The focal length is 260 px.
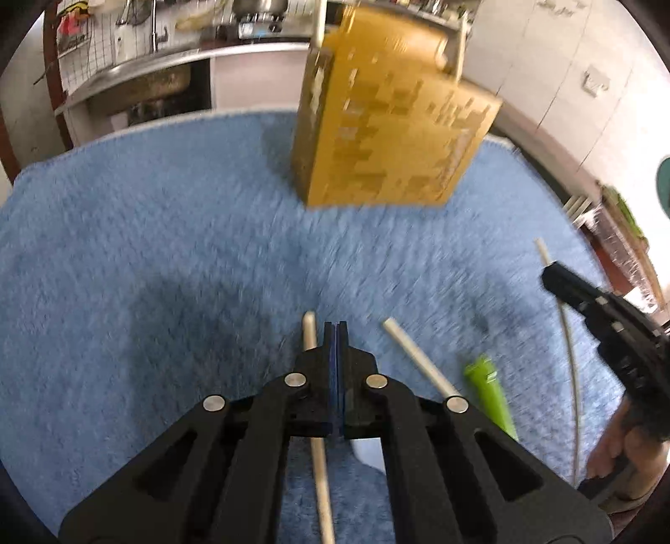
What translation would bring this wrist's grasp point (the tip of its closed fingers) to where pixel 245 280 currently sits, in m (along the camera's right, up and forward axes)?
(-0.060, 0.025, 0.036)

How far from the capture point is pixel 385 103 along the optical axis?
0.475 feet

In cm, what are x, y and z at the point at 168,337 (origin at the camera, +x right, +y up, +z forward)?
(-10.4, -4.5, 13.4)

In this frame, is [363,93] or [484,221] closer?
[363,93]

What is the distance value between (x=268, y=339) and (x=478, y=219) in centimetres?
25.7

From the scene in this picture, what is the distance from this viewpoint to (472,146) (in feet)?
0.630

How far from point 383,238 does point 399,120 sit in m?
0.097

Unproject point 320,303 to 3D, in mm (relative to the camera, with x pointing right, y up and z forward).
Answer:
(-9, -24, 169)

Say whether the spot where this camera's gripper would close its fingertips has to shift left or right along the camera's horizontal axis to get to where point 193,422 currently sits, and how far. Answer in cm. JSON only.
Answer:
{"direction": "left", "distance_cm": 3.9}

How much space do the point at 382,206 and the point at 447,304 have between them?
10.8 centimetres

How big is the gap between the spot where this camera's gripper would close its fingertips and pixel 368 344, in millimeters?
40

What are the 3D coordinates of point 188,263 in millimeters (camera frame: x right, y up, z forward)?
(-104, 3, 164)

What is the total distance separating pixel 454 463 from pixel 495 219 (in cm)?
30.2

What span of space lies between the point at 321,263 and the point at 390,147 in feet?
0.338

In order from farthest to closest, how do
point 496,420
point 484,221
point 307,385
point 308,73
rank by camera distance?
point 484,221 > point 308,73 > point 496,420 > point 307,385

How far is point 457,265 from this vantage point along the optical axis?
0.703 feet

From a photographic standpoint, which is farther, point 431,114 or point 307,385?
point 431,114

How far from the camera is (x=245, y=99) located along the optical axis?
860 mm

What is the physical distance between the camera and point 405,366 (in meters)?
0.155

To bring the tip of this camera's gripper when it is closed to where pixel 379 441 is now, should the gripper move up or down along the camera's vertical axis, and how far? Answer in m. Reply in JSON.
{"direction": "down", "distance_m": 0.066}

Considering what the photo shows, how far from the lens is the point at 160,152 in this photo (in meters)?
0.225

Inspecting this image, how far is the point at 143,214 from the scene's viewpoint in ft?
0.584

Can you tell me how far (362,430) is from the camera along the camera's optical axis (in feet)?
0.215

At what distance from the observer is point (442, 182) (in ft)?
0.742

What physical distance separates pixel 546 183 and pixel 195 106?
1567 mm

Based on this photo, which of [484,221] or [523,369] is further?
[484,221]

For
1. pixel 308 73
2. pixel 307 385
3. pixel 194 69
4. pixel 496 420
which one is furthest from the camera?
pixel 194 69
